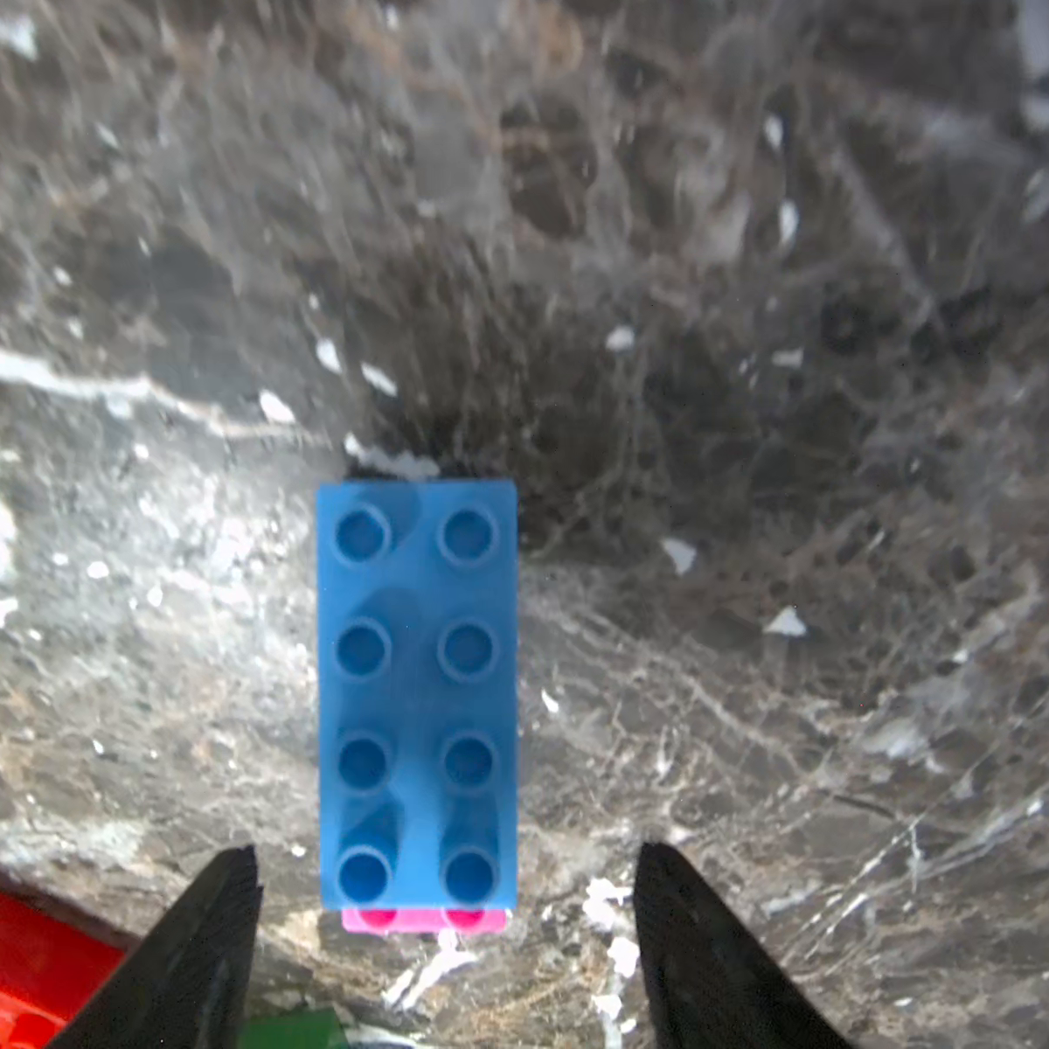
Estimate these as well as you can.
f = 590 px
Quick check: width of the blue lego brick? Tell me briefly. Looks like 0.029 metres.
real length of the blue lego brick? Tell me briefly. around 0.061 metres
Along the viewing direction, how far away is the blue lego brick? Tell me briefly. Depth: 0.089 metres.
